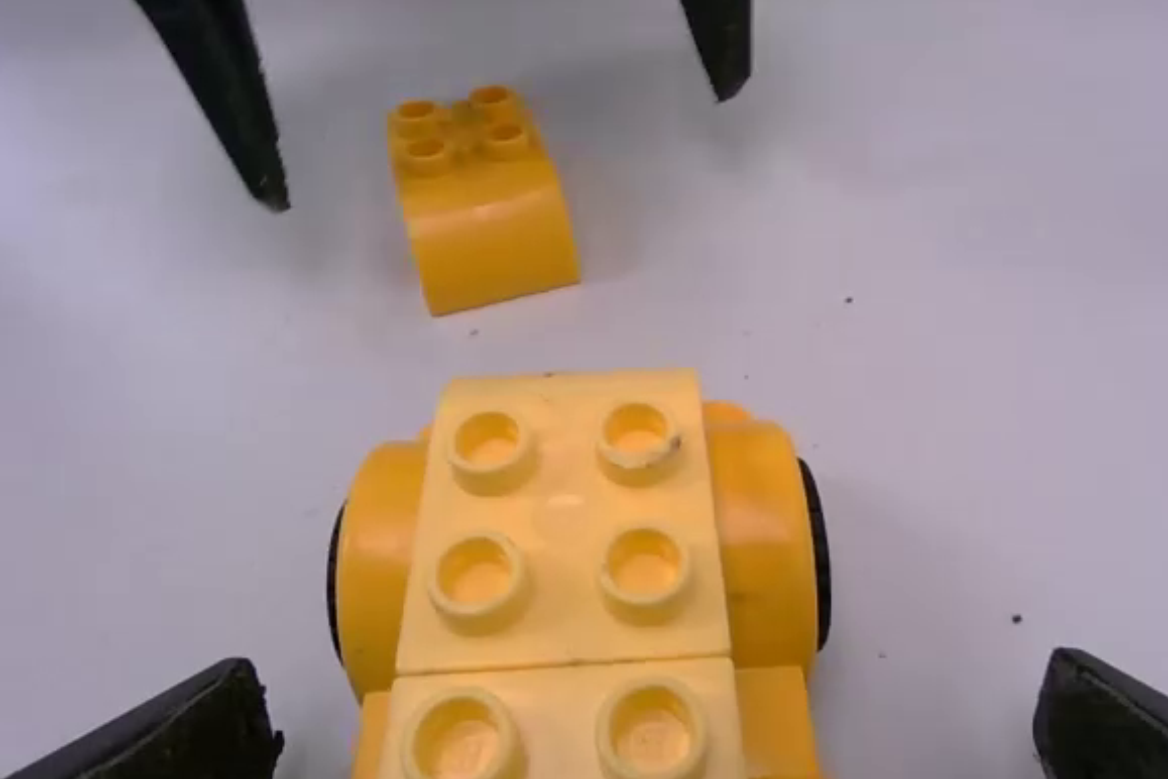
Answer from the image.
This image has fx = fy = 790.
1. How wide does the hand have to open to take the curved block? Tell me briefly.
Looks like 3.2 centimeters.
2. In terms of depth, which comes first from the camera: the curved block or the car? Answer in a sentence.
Pretty sure it's the car.
